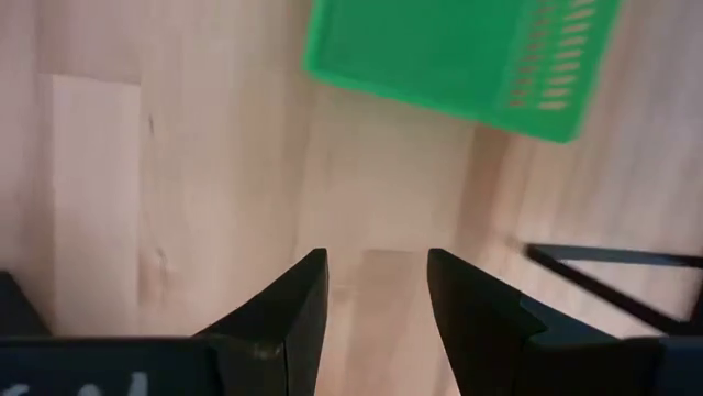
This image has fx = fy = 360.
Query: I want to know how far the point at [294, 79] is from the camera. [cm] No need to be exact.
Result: approximately 20 centimetres
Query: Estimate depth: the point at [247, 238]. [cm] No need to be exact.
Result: approximately 22 centimetres
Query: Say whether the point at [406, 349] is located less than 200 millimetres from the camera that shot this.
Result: no
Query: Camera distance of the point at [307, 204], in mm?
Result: approximately 225 millimetres
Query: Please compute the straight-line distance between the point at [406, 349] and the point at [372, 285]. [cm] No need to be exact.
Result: approximately 7 centimetres
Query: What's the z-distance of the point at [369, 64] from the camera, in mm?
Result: approximately 211 millimetres
